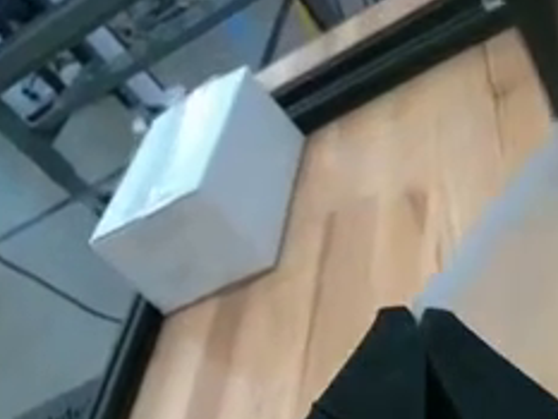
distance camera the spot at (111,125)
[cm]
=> 359.3
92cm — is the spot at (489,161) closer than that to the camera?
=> yes
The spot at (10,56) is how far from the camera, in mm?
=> 2638
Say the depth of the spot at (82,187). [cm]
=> 295.6
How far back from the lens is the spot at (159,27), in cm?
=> 339.0
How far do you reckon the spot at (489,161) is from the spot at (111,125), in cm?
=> 327.3
